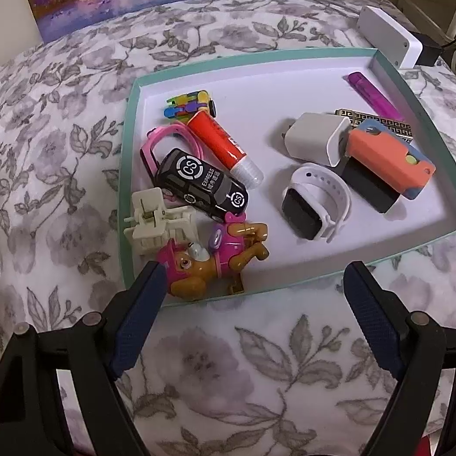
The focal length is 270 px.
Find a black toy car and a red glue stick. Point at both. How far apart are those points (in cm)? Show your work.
Black toy car: at (202, 184), depth: about 18.2 cm
Red glue stick: at (224, 148), depth: about 20.3 cm
Offset in the image plane: about 3.2 cm
Depth offset = 20.3 - 18.2 = 2.1 cm
Distance = sqrt(offset in the image plane^2 + depth offset^2) = sqrt(3.2^2 + 2.1^2) = 3.8 cm
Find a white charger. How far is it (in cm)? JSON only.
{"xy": [313, 139], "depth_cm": 19.7}
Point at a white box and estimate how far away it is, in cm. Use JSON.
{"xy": [388, 34], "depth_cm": 28.1}
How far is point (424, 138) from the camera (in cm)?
23.0
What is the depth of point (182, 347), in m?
0.168
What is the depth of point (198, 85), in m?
0.277
